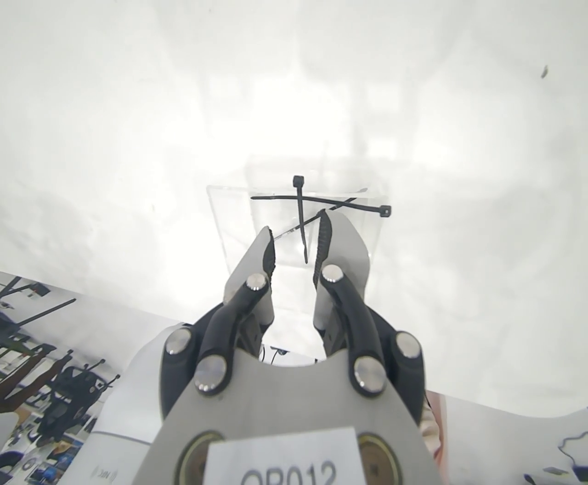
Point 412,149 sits 0.11 m from the camera.
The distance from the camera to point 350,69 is 0.10 m.
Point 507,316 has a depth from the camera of 0.15 m.
